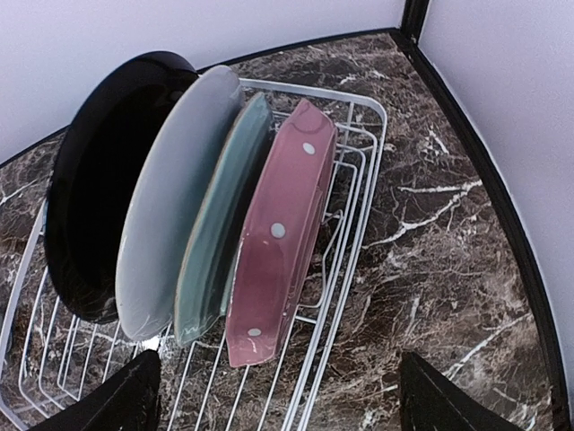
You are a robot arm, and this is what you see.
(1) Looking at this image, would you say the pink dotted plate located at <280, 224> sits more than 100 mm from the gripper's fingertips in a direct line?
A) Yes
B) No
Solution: B) No
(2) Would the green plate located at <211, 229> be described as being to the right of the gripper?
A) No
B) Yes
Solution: A) No
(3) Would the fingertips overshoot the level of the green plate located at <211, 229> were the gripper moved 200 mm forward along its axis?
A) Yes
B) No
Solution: A) Yes
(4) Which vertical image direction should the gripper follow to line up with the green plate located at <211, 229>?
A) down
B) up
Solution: B) up
